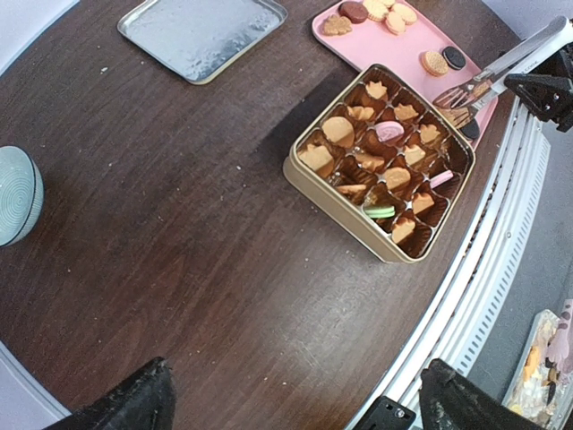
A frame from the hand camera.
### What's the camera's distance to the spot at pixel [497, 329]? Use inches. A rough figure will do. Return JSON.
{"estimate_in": 15}

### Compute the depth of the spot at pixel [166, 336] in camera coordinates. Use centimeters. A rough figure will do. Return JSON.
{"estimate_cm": 29}

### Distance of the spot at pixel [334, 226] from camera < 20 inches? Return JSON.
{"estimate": true}

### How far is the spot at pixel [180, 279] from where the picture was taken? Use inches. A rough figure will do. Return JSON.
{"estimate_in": 12}

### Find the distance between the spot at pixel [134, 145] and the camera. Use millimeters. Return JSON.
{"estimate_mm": 308}

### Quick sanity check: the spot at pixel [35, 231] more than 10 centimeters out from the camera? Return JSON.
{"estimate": true}

